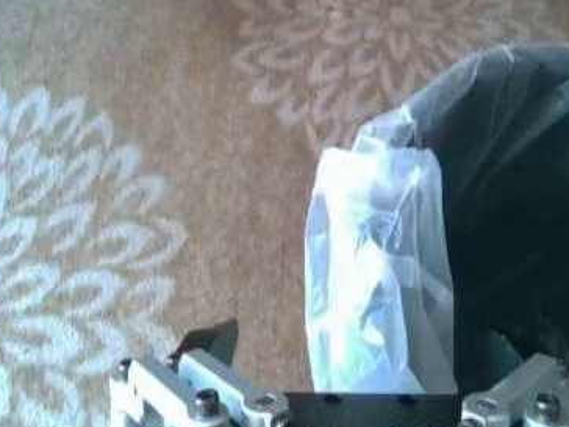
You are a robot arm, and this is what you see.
Estimate depth: the surface at [138, 255]. Give it in centimetres. Digits only. Answer: 51.3
Compute the depth of the surface at [202, 287] in camera coordinates. Give it in centimetres. Digits only. Answer: 49.6
What's the distance to the surface at [375, 265] from the camera position in centimetres? Digits only. Answer: 18.5
need distance the surface at [107, 27] to the surface at [139, 199]
Give it in centimetres. Digits only. Answer: 22.6
What's the range from the camera to the surface at [319, 258] in centimetres? Digits only. Answer: 20.7
Could you estimate how far the surface at [236, 39] is from the camera in centimetres? Digits only. Answer: 65.2
Relative to the camera, is the surface at [107, 27] nearer than the surface at [139, 199]? Return a boolean. Answer: false
